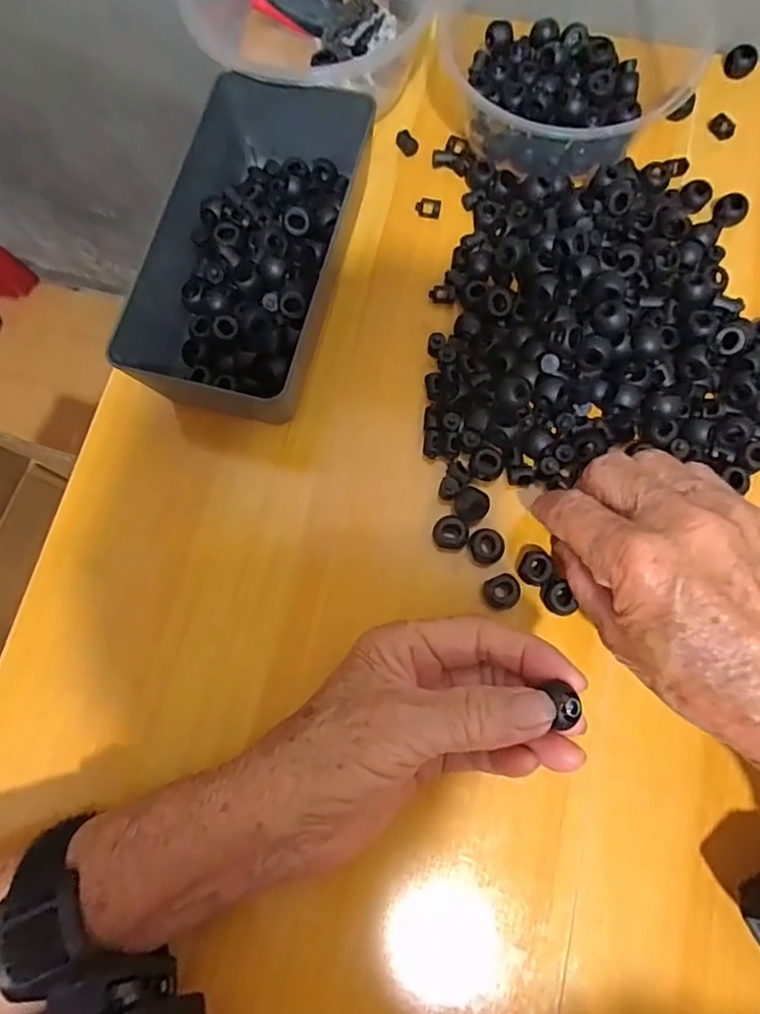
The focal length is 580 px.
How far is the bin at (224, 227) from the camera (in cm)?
32.1
